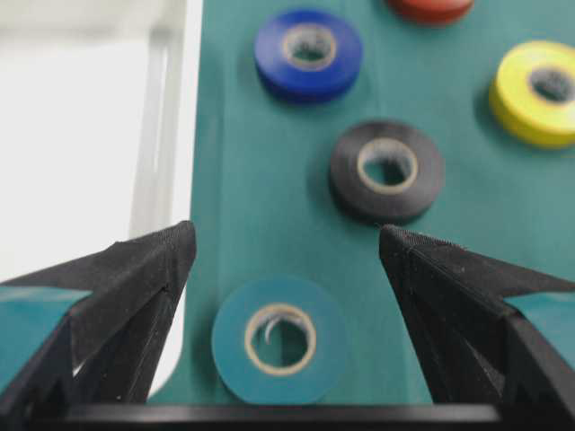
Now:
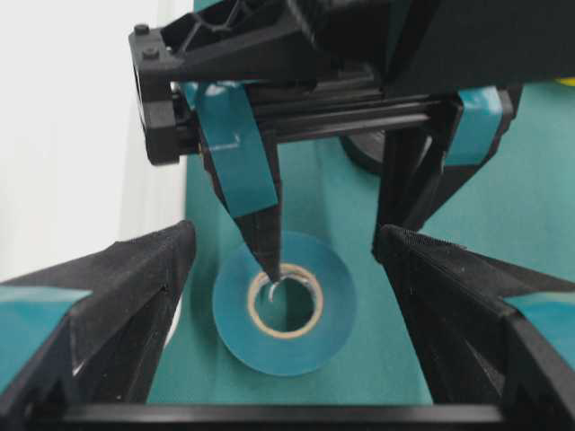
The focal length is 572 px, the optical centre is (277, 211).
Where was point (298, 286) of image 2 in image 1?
[292, 328]
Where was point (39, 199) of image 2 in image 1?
[53, 246]
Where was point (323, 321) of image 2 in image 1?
[317, 356]
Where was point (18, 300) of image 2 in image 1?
on the gripper
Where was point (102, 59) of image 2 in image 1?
[114, 121]
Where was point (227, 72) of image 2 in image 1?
moved
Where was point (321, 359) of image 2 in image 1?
[314, 394]
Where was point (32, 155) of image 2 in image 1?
[47, 206]
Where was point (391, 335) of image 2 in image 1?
[381, 372]
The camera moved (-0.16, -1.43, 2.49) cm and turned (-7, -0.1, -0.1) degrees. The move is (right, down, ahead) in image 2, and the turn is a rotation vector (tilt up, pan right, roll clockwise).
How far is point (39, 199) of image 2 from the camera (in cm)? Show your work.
Match in image 1: (53, 246)
Lens distortion: small
Corrected for the turn = (53, 246) rotated by (7, 0.1, 0.1) degrees = (54, 176)
Disparity in y = 176 - 199 = -23 px
Pixels from centre = 176 - 211 = -35 px
Depth = (focal length × move down - pixels from centre × move ahead) / disparity = (572 × (-1.43) - (-35) × 2.49) / (-23) = (-817.96 - (-87.15)) / (-23) = -730.81 / (-23) = 31.8 cm
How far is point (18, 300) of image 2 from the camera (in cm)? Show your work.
Match in image 1: it moves with the camera, so can't triangulate
Depth ≈ 9.0 cm
